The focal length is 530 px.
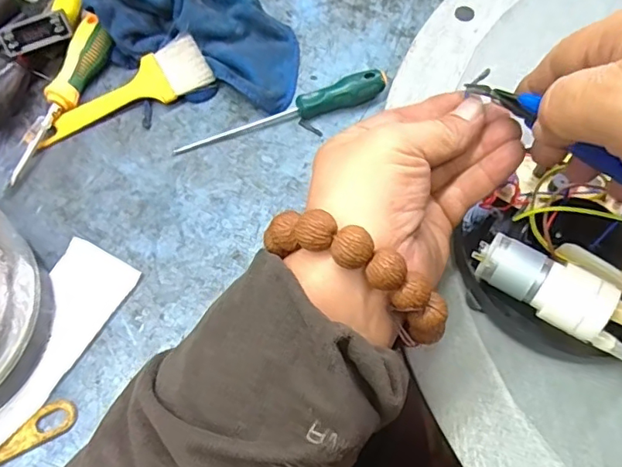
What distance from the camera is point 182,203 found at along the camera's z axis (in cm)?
38.0

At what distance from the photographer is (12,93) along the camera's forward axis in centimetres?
39.7

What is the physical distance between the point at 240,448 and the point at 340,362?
0.173 ft

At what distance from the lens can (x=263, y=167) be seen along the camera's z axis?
15.44 inches

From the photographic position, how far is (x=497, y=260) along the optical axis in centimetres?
28.9

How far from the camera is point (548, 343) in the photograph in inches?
12.47

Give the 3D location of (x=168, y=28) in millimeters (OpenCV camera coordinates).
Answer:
(-115, -164, 427)

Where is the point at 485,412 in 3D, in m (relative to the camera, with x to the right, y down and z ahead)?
(0.099, 0.102, 0.303)

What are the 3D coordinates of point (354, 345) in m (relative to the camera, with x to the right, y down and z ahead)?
(0.018, 0.045, 0.216)

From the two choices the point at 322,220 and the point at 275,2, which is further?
the point at 275,2

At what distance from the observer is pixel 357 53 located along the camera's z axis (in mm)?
436

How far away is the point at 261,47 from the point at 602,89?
0.989 feet

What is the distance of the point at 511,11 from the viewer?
1.409 ft

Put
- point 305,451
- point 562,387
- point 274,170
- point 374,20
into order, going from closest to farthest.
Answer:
1. point 305,451
2. point 562,387
3. point 274,170
4. point 374,20

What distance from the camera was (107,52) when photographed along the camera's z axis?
42.2 centimetres

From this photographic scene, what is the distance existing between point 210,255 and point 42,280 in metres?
0.10

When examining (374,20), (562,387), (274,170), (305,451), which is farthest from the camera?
(374,20)

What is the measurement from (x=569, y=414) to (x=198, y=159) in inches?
11.56

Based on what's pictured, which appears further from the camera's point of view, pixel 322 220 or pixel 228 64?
pixel 228 64

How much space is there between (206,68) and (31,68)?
0.15m

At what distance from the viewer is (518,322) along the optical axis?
31.7 centimetres

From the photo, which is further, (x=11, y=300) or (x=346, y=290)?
(x=11, y=300)

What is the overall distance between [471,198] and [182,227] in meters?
0.20
